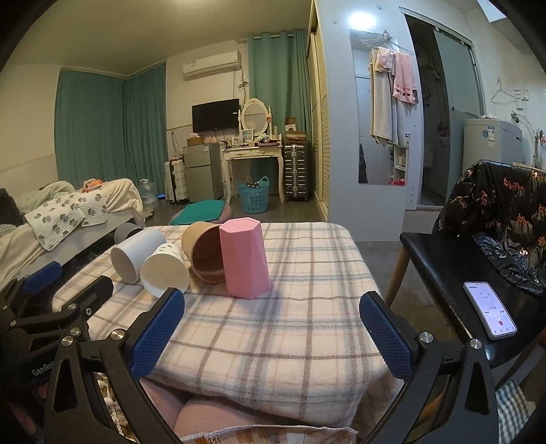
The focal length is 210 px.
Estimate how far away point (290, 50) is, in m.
2.13
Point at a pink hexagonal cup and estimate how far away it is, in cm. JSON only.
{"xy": [241, 238], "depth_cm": 24.5}
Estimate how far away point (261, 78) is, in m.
2.37
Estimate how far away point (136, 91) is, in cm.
252.8
